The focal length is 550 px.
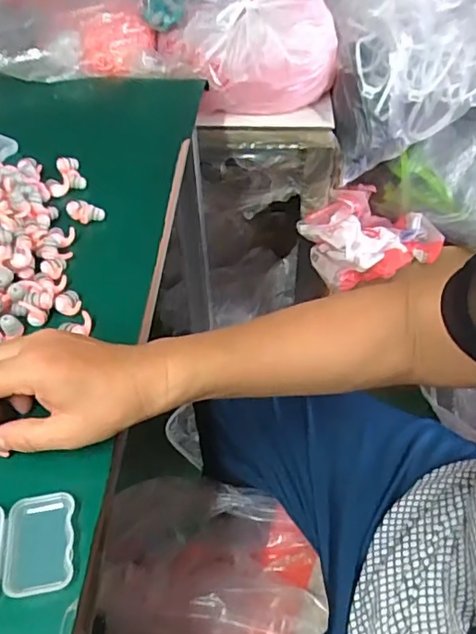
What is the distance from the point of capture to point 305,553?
54.1 centimetres

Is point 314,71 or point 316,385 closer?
point 316,385

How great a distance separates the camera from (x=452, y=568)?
32.1cm

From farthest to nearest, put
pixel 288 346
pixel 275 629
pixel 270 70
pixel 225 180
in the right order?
pixel 225 180
pixel 270 70
pixel 275 629
pixel 288 346

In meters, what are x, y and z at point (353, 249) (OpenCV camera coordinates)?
(0.179, -0.103, 0.845)

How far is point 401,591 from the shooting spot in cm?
34.5

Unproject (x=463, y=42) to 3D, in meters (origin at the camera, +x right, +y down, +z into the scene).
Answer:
(0.317, -0.382, 0.781)

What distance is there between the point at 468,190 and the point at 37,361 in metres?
0.772

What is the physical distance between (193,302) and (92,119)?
0.396m

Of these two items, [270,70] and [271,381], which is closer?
[271,381]

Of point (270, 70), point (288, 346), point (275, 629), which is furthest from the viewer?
point (270, 70)

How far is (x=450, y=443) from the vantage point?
19.43 inches

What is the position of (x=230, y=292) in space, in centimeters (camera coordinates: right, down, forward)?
(-1.4, -4.7, 111.1)

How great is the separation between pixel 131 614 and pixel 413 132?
2.439 ft

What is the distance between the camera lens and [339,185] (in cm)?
83.5

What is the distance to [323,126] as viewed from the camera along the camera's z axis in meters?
0.799

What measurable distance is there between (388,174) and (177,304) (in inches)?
19.01

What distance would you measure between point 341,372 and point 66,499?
19.8cm

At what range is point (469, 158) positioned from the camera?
0.871m

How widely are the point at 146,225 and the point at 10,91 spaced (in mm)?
279

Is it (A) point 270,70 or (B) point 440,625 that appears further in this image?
(A) point 270,70

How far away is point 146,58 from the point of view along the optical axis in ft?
2.451

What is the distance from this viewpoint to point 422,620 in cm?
31.3
